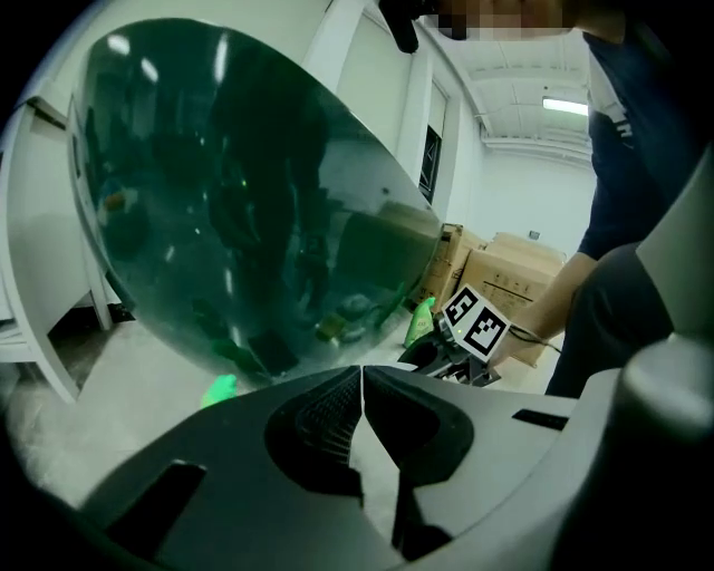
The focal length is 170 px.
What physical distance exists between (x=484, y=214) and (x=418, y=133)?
6.877 ft

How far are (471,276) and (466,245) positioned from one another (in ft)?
0.535

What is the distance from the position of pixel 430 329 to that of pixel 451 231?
18.91 inches

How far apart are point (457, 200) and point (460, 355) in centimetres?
226.5

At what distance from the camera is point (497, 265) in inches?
26.92

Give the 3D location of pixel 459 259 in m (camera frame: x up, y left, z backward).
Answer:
(0.129, -0.507, -0.763)

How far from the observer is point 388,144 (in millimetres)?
1092

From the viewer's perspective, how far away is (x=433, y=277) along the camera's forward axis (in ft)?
2.714

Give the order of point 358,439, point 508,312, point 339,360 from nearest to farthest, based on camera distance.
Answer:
point 358,439 < point 339,360 < point 508,312

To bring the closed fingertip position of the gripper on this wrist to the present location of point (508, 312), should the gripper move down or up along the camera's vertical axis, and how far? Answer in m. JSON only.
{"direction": "down", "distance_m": 0.079}

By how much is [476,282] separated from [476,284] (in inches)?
0.46

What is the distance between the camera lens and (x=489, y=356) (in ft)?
0.622

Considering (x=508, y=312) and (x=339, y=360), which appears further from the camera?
(x=508, y=312)

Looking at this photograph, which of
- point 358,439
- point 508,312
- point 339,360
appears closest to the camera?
point 358,439

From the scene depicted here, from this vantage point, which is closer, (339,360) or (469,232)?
(339,360)

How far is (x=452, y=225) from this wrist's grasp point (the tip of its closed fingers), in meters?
0.833

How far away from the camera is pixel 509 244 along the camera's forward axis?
0.888 meters

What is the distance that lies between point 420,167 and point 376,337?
134.3 centimetres

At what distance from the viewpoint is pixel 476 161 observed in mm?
1882

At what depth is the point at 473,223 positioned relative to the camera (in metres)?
2.384

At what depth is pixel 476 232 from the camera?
8.088ft

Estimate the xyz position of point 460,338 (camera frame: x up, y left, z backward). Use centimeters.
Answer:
(-7.3, -13.9, -20.3)

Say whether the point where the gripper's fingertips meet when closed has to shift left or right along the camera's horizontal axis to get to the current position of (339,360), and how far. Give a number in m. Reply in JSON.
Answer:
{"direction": "left", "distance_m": 0.059}

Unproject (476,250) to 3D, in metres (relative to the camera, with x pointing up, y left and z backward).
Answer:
(0.187, -0.643, -0.789)

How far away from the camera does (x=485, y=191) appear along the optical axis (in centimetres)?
221.9

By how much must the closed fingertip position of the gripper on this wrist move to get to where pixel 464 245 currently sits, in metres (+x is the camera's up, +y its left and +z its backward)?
(0.248, -0.523, -0.633)
